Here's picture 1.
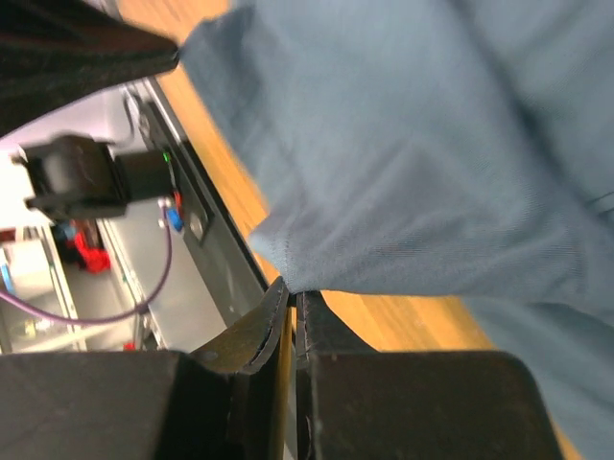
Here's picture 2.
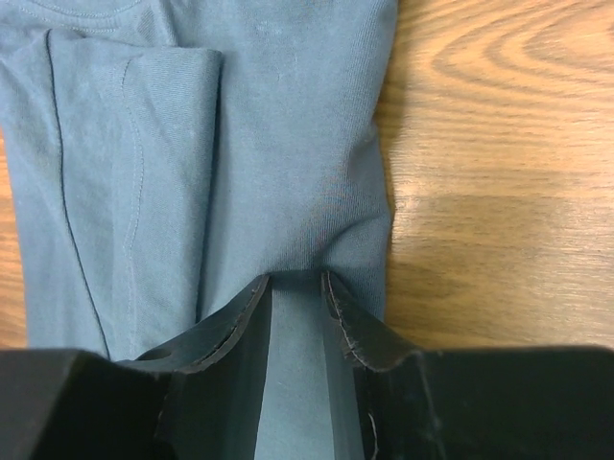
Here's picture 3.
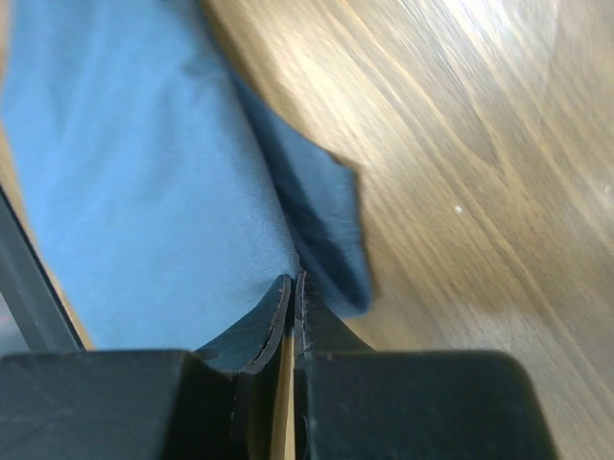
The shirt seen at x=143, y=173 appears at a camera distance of 21.0 centimetres.
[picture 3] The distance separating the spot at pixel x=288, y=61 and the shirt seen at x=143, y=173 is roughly 10.3 centimetres.
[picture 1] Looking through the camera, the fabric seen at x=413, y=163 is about 17.2 centimetres away.
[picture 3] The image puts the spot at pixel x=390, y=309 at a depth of 16.8 centimetres.
